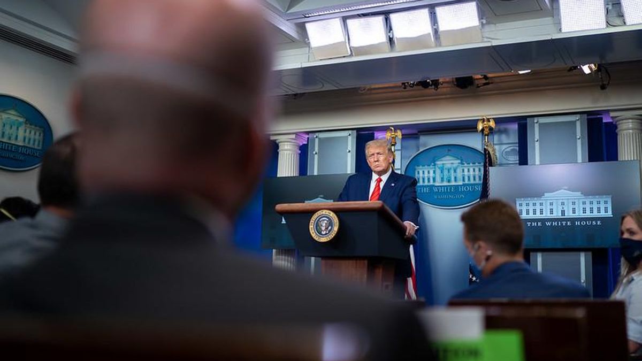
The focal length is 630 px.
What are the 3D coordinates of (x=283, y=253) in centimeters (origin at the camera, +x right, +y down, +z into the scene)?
(-39, 76, 653)

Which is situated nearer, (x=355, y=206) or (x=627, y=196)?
(x=355, y=206)

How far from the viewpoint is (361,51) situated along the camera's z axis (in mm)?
5621

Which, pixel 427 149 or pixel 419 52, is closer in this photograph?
pixel 419 52

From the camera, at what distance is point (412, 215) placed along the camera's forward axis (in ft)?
14.2

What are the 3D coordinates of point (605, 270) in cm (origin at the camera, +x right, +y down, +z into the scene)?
(244, 78, 539)

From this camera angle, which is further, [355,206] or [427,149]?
[427,149]

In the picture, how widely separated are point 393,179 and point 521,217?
57.5 inches

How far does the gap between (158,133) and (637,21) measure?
5.09 metres

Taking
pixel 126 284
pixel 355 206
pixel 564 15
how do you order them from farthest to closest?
pixel 564 15, pixel 355 206, pixel 126 284

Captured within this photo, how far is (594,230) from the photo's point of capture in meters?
5.18

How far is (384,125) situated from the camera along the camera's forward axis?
682 cm

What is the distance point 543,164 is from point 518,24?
51.1 inches

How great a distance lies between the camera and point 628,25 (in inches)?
189

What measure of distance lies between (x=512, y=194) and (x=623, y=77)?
5.25 feet

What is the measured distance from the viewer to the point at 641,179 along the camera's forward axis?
541 cm

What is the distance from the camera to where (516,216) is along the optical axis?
2072 millimetres

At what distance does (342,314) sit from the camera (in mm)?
449

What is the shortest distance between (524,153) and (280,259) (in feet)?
8.90

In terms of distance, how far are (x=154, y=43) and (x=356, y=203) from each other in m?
2.57

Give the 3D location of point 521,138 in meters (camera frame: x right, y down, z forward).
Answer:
(2.02, -0.42, 6.33)

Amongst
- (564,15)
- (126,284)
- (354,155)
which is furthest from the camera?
(354,155)

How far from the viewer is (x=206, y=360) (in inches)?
13.1
